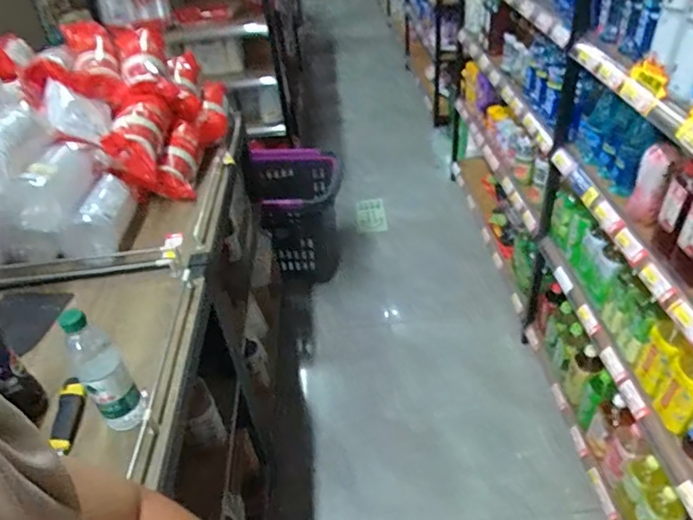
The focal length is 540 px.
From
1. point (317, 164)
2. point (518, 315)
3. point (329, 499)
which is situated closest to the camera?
point (329, 499)

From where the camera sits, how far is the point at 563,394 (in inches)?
65.56

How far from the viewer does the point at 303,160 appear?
220.7 cm

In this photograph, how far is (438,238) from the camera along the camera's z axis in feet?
8.368

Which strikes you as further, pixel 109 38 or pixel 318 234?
pixel 318 234

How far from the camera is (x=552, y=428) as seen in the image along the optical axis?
5.800 feet

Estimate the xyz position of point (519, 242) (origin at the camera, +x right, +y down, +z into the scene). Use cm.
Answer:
(66.7, -6.6, 207.4)

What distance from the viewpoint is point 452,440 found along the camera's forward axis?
5.826ft

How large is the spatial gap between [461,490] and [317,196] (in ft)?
3.808

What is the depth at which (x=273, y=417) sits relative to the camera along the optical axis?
1.722 metres

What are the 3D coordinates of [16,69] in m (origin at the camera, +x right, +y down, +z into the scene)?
(-0.700, -0.403, 1.141)

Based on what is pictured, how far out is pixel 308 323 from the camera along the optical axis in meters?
2.172

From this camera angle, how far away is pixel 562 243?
161.1 centimetres

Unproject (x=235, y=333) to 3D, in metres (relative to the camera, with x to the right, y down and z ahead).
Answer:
(-0.283, 0.186, 1.372)

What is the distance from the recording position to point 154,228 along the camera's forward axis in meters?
1.300

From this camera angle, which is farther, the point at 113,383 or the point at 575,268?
the point at 575,268

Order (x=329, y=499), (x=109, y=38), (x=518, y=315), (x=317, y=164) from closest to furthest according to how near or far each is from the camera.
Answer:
(x=109, y=38), (x=329, y=499), (x=518, y=315), (x=317, y=164)

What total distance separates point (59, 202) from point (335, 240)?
131.4 cm

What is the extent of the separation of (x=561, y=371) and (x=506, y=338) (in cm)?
36.6

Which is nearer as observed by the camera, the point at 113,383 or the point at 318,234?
the point at 113,383

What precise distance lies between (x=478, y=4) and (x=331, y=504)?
1964 mm

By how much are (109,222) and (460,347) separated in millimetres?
1392

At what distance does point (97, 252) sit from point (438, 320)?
1.418 m
